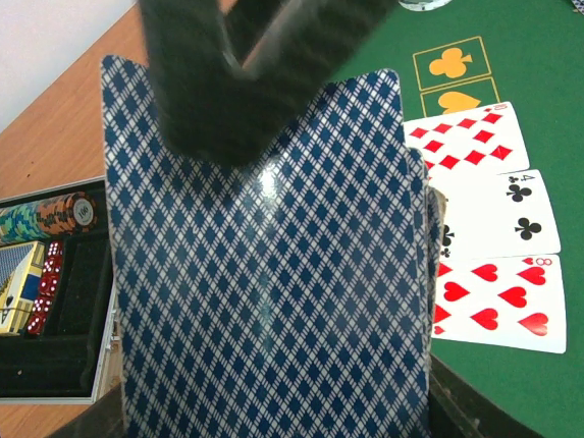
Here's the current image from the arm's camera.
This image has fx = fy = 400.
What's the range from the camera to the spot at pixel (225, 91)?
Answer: About 5.4 cm.
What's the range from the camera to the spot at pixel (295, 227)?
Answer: About 7.2 cm.
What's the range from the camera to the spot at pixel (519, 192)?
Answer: About 27.2 cm.
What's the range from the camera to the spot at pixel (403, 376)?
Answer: About 6.9 cm.
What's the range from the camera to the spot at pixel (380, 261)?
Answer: About 7.2 cm.
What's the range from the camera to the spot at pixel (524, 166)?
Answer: About 27.8 cm.
